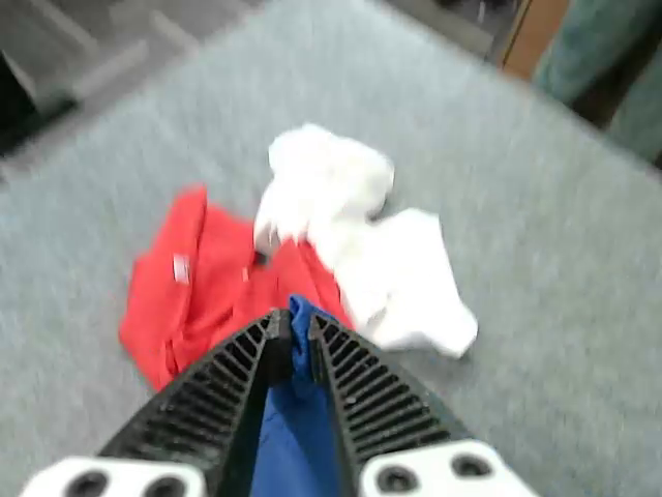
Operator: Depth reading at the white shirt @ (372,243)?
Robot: Looking through the camera, the white shirt @ (372,243) is about 408 millimeters away.
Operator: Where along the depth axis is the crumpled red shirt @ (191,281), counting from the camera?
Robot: The crumpled red shirt @ (191,281) has a depth from the camera of 375 millimeters.
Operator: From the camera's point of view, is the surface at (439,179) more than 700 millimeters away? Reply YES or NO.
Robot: NO
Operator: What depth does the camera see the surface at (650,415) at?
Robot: Seen from the camera, the surface at (650,415) lies at a depth of 365 millimeters.
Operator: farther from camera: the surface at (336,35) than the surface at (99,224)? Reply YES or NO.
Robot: YES
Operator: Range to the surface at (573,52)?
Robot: Seen from the camera, the surface at (573,52) lies at a depth of 990 millimeters.
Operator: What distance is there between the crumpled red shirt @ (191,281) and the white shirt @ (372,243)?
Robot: The direct distance between the crumpled red shirt @ (191,281) and the white shirt @ (372,243) works out to 155 millimeters.
